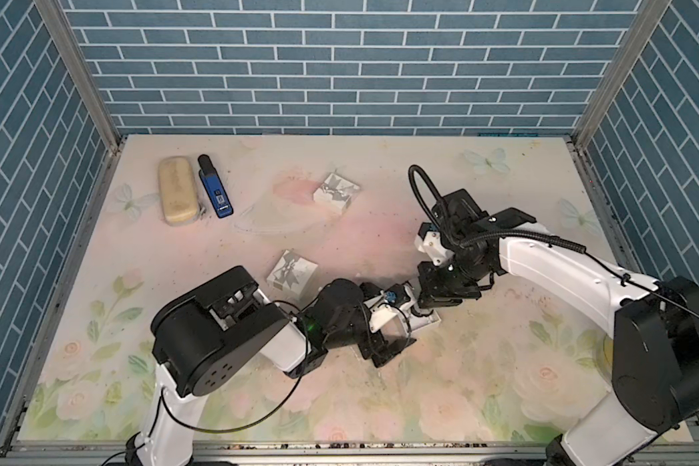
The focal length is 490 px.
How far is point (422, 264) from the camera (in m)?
0.803
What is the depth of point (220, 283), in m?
0.569
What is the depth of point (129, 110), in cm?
121.4
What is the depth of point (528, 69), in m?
1.116
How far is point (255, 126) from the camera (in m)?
1.254
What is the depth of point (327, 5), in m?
0.991
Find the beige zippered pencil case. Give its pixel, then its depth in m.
(179, 204), 1.051 m
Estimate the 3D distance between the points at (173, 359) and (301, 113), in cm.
78.7
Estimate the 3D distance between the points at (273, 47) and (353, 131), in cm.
31.2
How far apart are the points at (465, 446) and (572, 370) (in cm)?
23.9
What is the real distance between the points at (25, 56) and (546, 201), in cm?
111.7
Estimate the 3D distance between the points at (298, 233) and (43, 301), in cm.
52.7
